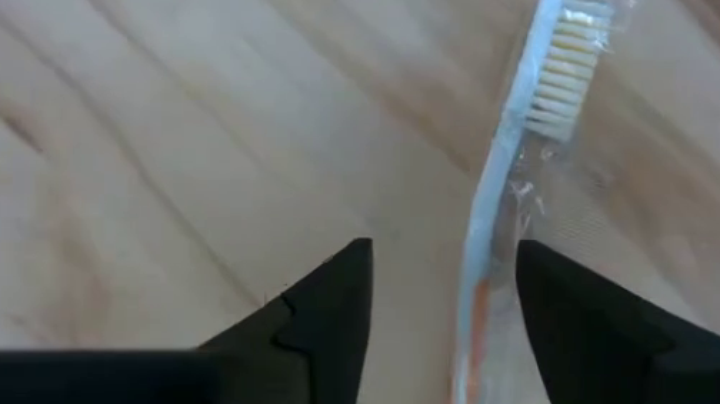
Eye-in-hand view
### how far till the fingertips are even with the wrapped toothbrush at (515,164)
10 millimeters

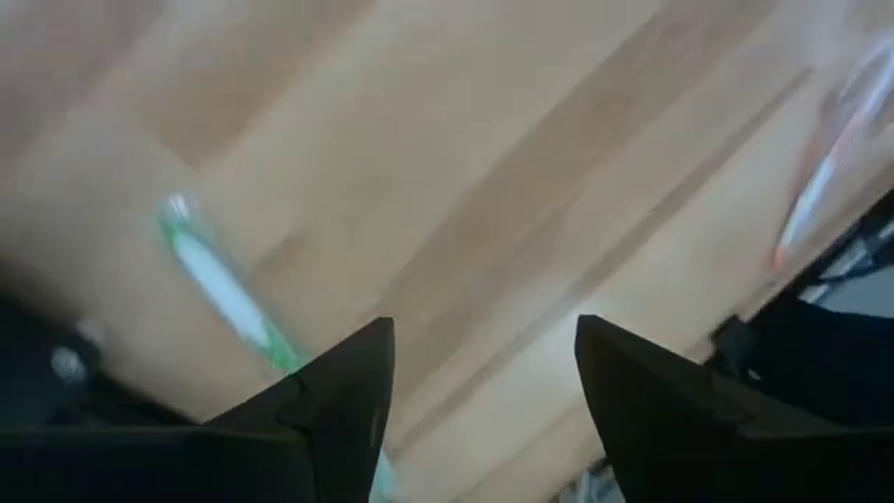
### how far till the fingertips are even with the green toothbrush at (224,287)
90 millimeters

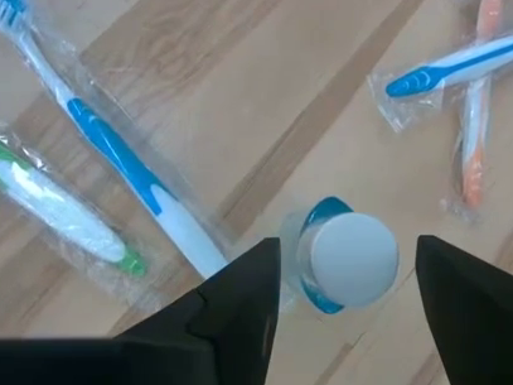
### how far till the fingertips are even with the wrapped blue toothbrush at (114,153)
65 millimeters

